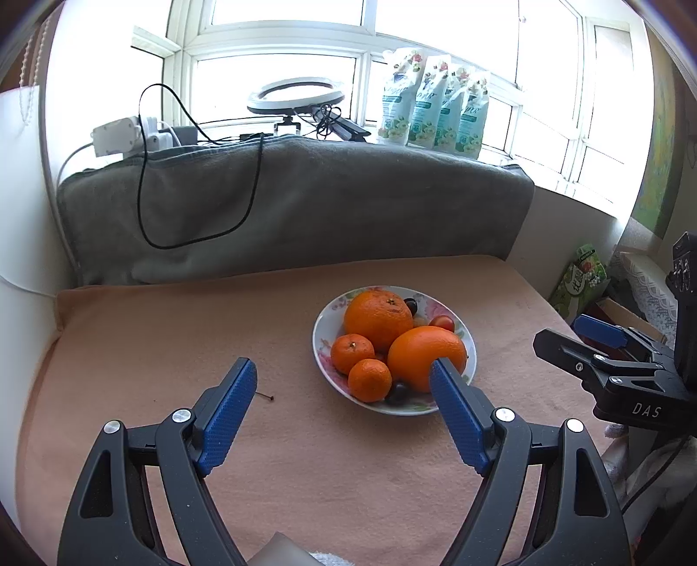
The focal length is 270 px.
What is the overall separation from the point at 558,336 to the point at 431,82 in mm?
552

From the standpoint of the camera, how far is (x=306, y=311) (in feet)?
1.11

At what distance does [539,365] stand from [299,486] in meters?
0.33

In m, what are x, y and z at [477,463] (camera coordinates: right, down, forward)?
(0.041, 0.053, 0.061)

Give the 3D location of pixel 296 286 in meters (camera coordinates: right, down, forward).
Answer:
(-0.066, -0.004, 0.369)

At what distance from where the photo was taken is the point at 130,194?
0.828 feet

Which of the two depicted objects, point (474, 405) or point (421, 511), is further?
point (421, 511)

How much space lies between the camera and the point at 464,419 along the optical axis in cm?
7.7

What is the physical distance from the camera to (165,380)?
234mm

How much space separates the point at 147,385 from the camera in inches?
8.81

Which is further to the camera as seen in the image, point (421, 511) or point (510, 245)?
point (510, 245)

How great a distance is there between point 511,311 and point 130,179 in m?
0.59

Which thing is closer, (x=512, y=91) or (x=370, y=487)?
(x=370, y=487)

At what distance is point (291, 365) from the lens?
0.900ft

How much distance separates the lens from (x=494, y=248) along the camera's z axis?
481 millimetres

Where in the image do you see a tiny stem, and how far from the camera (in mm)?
(268, 397), 241 mm

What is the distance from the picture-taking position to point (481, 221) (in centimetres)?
42.7

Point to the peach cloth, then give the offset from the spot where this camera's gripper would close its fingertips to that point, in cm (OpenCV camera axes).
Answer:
(144, 348), offset (-24.6, 3.9, 12.8)

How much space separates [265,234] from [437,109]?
448mm
